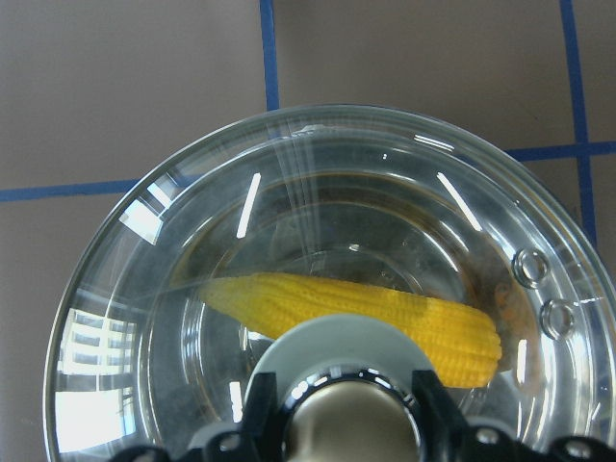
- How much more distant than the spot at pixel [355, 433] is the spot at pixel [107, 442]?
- 0.080 m more distance.
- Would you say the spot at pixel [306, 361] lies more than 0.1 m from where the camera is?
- yes
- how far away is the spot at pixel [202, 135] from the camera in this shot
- About 0.358 m.
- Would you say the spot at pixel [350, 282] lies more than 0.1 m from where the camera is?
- yes
